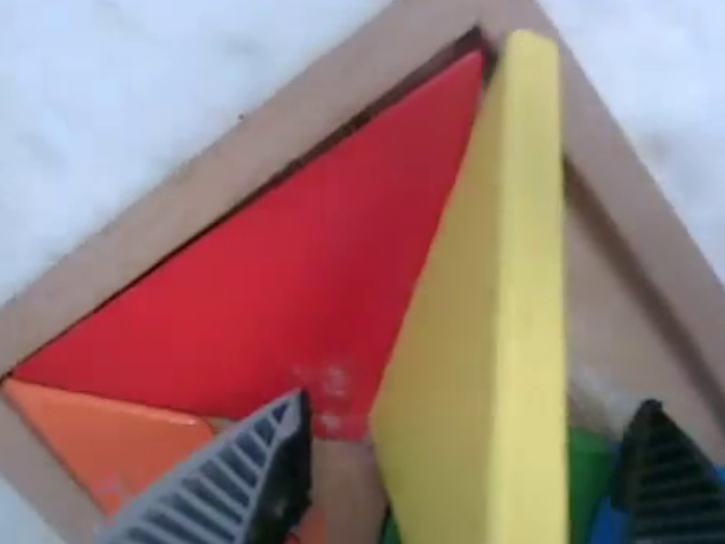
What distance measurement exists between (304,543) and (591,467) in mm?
53

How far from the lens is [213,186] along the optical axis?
11.8cm

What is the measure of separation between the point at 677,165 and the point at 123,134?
94 millimetres

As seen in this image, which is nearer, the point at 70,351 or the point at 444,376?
the point at 444,376

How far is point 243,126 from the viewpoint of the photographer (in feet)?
0.381

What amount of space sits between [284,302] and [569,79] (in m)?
0.057

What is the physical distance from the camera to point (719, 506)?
9.7 centimetres

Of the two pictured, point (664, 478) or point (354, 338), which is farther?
point (354, 338)

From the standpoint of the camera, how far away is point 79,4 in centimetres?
12.1

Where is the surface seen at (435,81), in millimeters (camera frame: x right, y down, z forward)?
(11, -30, 114)

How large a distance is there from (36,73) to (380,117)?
0.195 ft

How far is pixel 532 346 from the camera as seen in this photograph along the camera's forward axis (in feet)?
0.267

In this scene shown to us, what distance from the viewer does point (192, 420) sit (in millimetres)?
128

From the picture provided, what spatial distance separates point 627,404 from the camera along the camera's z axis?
131mm

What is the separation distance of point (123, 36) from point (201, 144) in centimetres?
2.1

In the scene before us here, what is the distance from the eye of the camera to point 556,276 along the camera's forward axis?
3.42 inches

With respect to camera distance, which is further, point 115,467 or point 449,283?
point 115,467

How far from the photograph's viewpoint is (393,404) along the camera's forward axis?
115 mm

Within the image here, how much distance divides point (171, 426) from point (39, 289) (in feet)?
0.107

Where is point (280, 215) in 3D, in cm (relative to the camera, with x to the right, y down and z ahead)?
(-1.4, -0.9, 12.0)

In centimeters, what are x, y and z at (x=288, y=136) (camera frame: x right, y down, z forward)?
(-1.2, -2.2, 11.6)
